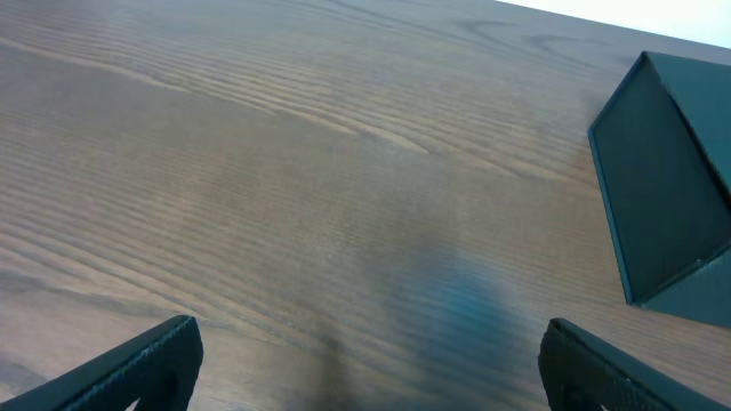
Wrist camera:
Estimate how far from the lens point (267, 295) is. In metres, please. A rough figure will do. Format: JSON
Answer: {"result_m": 0.22}
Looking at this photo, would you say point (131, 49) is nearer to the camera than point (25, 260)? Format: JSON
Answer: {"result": false}
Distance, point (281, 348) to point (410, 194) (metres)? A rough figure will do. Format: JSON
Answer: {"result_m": 0.14}
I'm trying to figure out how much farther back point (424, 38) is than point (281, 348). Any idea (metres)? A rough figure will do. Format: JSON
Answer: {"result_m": 0.23}
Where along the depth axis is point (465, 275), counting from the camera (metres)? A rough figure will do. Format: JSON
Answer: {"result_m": 0.24}
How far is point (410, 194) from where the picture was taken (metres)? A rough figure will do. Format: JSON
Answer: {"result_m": 0.28}
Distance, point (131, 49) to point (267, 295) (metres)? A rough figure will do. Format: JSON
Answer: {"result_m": 0.31}
